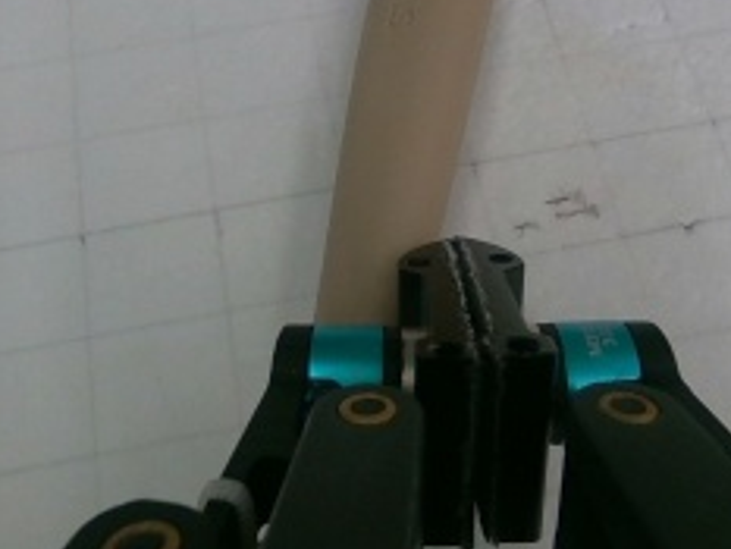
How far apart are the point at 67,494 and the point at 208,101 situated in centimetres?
7.4

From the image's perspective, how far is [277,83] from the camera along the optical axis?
0.133 metres

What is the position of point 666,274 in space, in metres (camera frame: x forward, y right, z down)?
(0.118, 0.053, 0.000)

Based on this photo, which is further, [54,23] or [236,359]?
[54,23]

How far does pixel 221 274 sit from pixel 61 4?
0.070 meters

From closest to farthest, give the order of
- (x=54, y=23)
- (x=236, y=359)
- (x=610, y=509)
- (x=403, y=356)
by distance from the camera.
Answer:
(x=610, y=509)
(x=403, y=356)
(x=236, y=359)
(x=54, y=23)

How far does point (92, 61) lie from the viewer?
136 mm

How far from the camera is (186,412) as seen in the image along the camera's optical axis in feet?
0.369

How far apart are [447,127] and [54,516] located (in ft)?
0.282

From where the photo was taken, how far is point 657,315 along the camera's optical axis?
0.115 metres

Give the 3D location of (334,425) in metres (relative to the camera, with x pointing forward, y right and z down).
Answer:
(0.067, -0.003, 0.015)

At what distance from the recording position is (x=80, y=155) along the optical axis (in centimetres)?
12.9

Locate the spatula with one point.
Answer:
(412, 101)

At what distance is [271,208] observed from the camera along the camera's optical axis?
12.4 cm

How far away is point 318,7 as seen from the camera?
139 mm

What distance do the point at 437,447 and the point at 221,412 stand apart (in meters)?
0.049

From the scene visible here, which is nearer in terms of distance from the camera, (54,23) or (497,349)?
(497,349)

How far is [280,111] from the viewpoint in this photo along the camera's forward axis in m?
0.131
